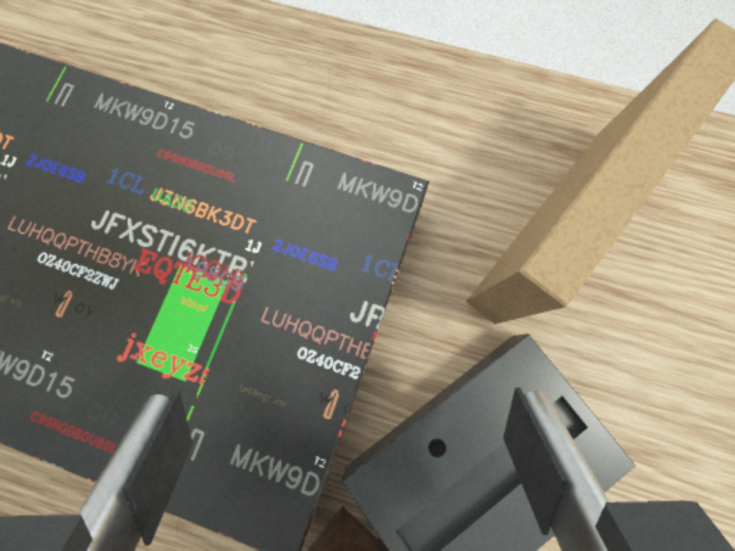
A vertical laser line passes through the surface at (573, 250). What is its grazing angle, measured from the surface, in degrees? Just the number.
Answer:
90
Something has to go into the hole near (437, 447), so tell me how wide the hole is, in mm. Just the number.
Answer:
7
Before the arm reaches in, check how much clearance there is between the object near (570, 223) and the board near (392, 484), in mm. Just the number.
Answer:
8
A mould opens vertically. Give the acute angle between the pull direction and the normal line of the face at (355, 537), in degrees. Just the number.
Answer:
90
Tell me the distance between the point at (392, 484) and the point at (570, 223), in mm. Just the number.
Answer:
108
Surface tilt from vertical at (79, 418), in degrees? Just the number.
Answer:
90
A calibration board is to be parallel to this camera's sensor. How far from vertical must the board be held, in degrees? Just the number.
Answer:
79
